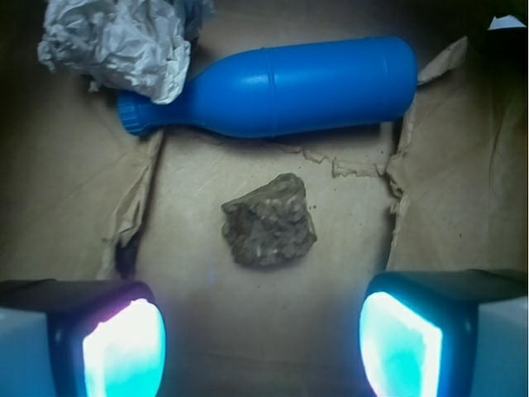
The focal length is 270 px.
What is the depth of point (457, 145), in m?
0.120
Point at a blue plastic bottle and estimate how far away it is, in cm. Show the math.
Position in the image: (263, 93)
Endpoints: (119, 111), (416, 73)
Size in the image = sqrt((416 - 119)^2 + (111 - 73)^2) = 299 px
Actual size ≈ 11.1 cm
Distance from the camera = focal length * actual size / size in the image = 270 * 11.1 / 299 = 10.0 cm
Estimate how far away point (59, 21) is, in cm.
7.3
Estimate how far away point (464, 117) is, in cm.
12.0
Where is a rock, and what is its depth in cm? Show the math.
Position in the image: (269, 227)
Endpoints: (257, 190), (280, 262)
Size in the image = sqrt((280 - 257)^2 + (262 - 190)^2) = 76 px
Actual size ≈ 2.8 cm
Distance from the camera = focal length * actual size / size in the image = 270 * 2.8 / 76 = 9.9 cm
